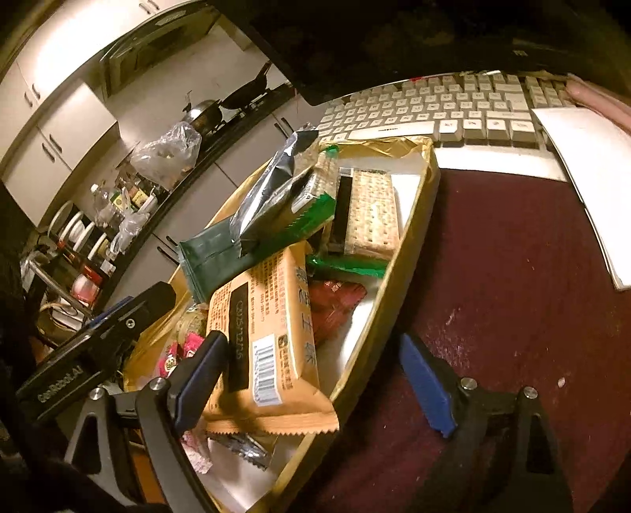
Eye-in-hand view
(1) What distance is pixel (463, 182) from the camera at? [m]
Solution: 0.152 m
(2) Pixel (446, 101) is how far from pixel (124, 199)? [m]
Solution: 1.118 m
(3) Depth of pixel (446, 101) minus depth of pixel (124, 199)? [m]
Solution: -0.591 m
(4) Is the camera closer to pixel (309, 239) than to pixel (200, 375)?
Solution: No
